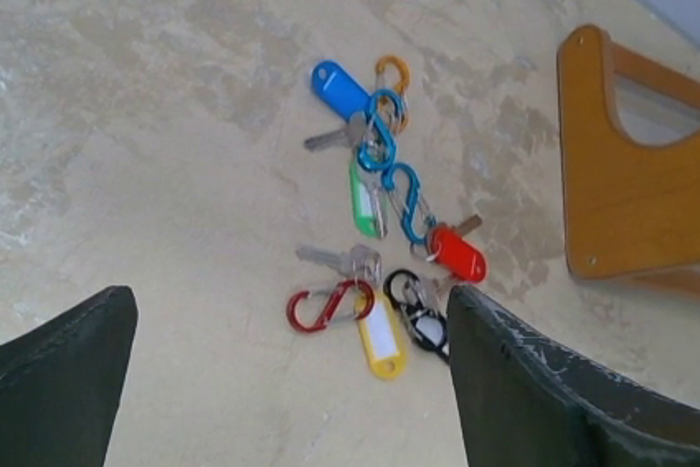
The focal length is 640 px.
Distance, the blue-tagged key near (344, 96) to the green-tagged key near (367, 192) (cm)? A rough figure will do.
It's about 6 cm.
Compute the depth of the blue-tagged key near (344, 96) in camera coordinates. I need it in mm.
375 mm.
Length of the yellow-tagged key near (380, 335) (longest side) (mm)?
Best guess, 41 mm.
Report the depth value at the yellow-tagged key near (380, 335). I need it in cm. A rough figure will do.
Somewhere near 35 cm.
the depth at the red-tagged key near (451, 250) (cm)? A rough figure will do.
Looks like 39 cm.
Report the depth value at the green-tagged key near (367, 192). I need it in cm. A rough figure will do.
Looks like 38 cm.
